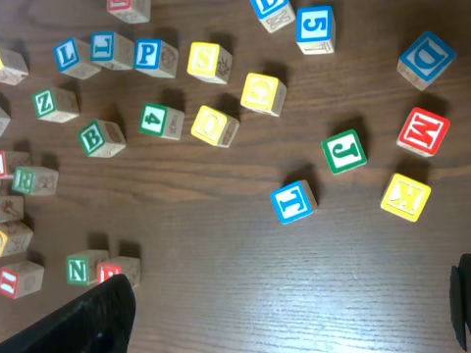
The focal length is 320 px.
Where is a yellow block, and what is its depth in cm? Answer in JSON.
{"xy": [407, 192], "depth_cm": 25.1}
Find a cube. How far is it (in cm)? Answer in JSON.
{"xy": [2, 62], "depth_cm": 36.9}
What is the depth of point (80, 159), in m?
0.376
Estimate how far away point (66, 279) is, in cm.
38.4
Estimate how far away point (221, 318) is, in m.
0.328
